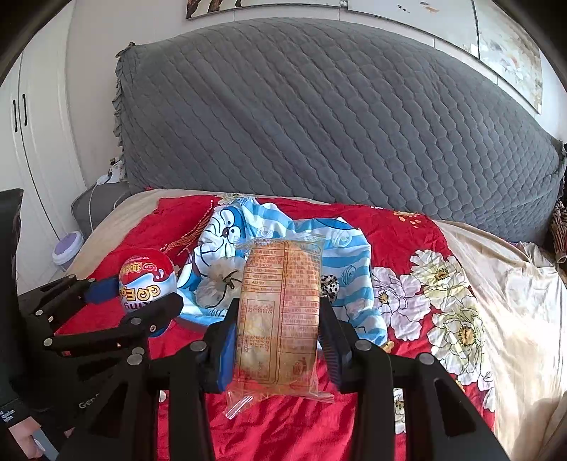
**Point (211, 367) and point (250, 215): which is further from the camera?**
point (250, 215)

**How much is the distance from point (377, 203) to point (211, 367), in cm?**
Close to 66.5 centimeters.

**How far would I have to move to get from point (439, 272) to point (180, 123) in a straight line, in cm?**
That's roughly 80.7 centimeters.

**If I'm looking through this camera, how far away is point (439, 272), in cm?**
About 36.7 centimeters from the camera.

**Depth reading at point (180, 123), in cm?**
I'd say 55.0 centimeters.

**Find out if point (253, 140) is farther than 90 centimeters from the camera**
no

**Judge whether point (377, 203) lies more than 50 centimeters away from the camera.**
yes

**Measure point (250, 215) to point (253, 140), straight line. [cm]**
Somewhere around 29.6 centimeters.

